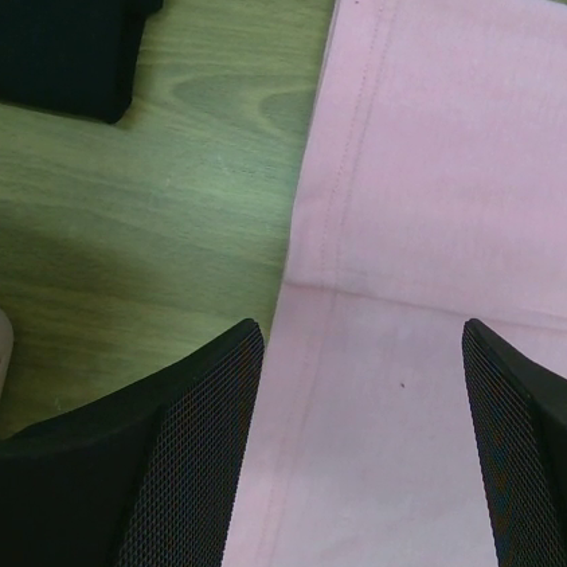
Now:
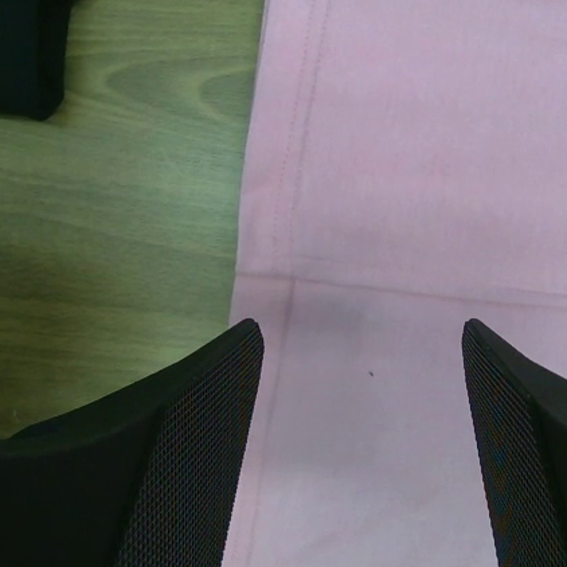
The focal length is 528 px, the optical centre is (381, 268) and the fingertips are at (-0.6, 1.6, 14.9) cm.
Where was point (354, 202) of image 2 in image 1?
[399, 221]
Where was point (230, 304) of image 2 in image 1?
[274, 310]
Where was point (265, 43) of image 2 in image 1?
[327, 66]
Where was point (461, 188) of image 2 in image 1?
[500, 216]
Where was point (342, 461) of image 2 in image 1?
[368, 468]
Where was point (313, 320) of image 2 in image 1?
[351, 331]
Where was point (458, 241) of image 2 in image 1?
[494, 265]
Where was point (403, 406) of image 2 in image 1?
[430, 418]
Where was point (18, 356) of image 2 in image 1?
[65, 346]
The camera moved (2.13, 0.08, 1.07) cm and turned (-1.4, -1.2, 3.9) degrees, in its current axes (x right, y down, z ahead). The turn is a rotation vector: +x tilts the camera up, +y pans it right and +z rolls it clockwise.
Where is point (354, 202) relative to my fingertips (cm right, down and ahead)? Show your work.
Match in image 1: (399, 221)
Lens distortion: small
Without the rotation = (399, 221) rotated by (1.4, 1.2, -3.9) degrees = (406, 206)
Disparity in x = 406 - 354 = 52 px
Pixels from centre = 406 - 381 = 25 px
Depth = (focal length * move right - pixels from centre * move ahead) / disparity = (528 * 2.13 - 25 * 1.07) / 52 = (1124.64 - 26.75) / 52 = 1097.89 / 52 = 21.1 cm
Right of the camera = (x - centre x) * depth / focal length = (354 - 381) * 21.1 / 528 = -1.1 cm
Down from the camera = (y - centre y) * depth / focal length = (202 - 268) * 21.1 / 528 = -2.6 cm
Offset = (right, down, depth) - fingertips = (-1.1, -2.6, 21.1) - (-0.6, 1.6, 14.9) = (-0.5, -4.2, 6.2) cm
Would the fingertips close on that exact spot? no
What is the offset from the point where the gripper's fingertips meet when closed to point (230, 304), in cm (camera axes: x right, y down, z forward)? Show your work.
Match in image 1: (274, 310)
Lens distortion: small
Without the rotation = (274, 310) rotated by (1.4, 1.2, -3.9) degrees = (288, 304)
Disparity in x = 288 - 230 = 58 px
Pixels from centre = 288 - 381 = -93 px
Depth = (focal length * move right - pixels from centre * move ahead) / disparity = (528 * 2.13 - (-93) * 1.07) / 58 = (1124.64 - (-99.51)) / 58 = 1224.15 / 58 = 21.1 cm
Right of the camera = (x - centre x) * depth / focal length = (230 - 381) * 21.1 / 528 = -6.0 cm
Down from the camera = (y - centre y) * depth / focal length = (304 - 268) * 21.1 / 528 = 1.4 cm
Offset = (right, down, depth) - fingertips = (-6.0, 1.4, 21.1) - (-0.6, 1.6, 14.9) = (-5.4, -0.2, 6.2) cm
Would the fingertips close on that exact spot? no
